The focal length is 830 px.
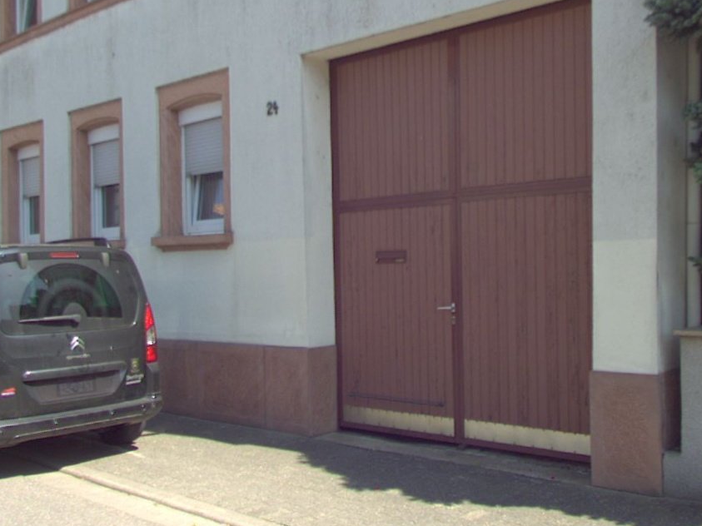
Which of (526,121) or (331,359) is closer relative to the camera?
(526,121)

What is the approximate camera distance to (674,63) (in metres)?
5.59

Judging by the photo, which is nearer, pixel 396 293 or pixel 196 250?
pixel 396 293

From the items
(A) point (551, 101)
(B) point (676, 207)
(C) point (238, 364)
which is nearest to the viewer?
(B) point (676, 207)

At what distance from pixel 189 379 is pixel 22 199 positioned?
468 centimetres

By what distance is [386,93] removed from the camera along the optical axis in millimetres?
7330

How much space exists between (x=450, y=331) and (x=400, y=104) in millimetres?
1949

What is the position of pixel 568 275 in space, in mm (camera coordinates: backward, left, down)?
(-6224, -1615, 93)

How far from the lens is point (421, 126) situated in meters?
7.09

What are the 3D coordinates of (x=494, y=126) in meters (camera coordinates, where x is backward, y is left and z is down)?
(-6.60, -1.13, -1.05)

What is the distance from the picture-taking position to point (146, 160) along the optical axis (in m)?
9.14

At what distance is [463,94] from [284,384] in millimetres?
2975

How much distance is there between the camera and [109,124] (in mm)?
9887

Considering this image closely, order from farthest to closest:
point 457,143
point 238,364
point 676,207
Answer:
point 238,364 → point 457,143 → point 676,207

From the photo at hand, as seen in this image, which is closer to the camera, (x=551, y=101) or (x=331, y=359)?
(x=551, y=101)

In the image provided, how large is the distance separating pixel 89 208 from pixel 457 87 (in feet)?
17.9

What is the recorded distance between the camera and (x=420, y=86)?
709 centimetres

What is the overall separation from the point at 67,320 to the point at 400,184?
298 cm

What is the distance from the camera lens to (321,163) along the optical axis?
25.3 ft

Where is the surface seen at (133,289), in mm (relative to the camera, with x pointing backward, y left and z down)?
(-7102, 1870, 222)

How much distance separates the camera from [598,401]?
6021 mm

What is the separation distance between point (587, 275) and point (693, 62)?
1585 mm

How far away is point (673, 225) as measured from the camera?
5544 millimetres
